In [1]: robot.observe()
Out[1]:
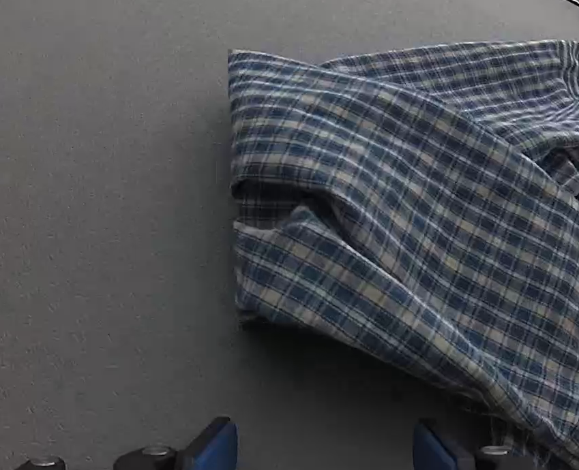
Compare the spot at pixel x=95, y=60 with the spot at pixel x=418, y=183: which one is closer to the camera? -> spot at pixel x=418, y=183
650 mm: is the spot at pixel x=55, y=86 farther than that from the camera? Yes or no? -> No.
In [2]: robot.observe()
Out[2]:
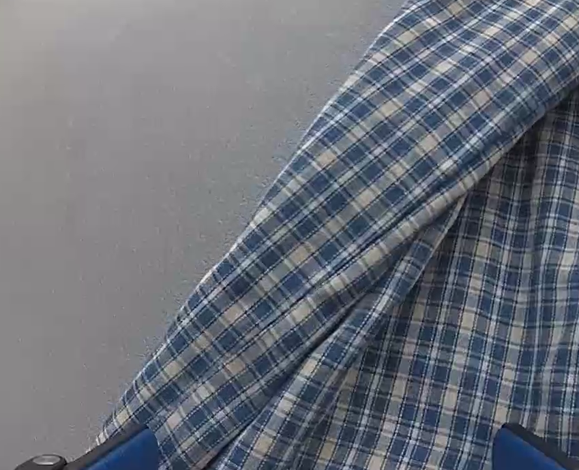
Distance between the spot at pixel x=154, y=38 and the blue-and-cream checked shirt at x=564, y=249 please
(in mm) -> 282
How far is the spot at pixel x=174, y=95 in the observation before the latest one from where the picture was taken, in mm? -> 265
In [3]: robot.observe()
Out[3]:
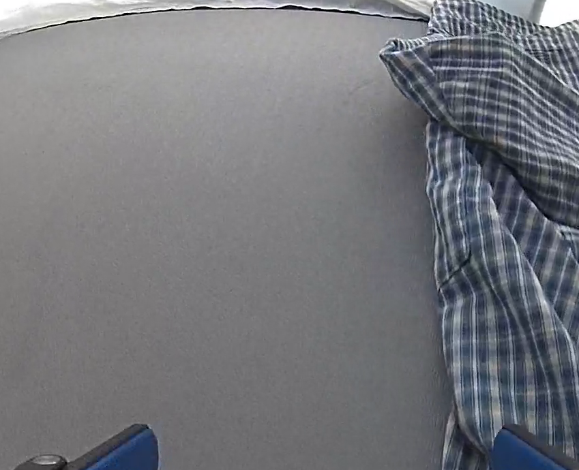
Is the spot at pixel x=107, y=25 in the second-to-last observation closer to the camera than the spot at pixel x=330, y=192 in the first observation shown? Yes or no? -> No.
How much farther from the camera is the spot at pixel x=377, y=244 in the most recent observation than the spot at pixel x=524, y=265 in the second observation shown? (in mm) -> 128
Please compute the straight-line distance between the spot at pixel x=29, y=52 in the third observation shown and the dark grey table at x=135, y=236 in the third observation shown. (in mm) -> 359
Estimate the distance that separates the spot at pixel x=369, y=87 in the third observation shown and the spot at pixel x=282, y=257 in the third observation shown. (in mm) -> 196
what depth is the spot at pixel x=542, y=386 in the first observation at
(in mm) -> 186
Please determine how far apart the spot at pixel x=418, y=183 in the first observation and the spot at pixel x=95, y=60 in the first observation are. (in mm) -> 200
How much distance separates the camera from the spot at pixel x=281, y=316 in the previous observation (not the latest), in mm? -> 173
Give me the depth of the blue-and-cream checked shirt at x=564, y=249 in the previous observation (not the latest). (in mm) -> 161
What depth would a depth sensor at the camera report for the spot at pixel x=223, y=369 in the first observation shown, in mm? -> 184
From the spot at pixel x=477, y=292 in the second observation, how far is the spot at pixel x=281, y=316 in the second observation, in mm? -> 69
